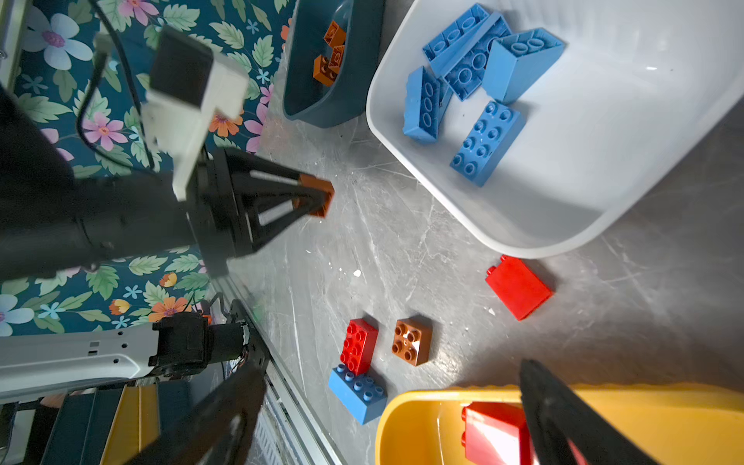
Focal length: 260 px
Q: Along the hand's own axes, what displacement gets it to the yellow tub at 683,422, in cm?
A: 16.6cm right; 7.1cm down; 1.9cm forward.
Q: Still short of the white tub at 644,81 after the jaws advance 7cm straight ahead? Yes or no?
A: Yes.
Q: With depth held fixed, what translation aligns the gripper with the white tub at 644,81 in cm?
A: 17.8cm right; 9.0cm up.
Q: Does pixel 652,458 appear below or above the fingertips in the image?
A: Below.
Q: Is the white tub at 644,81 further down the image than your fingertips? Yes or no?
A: No.
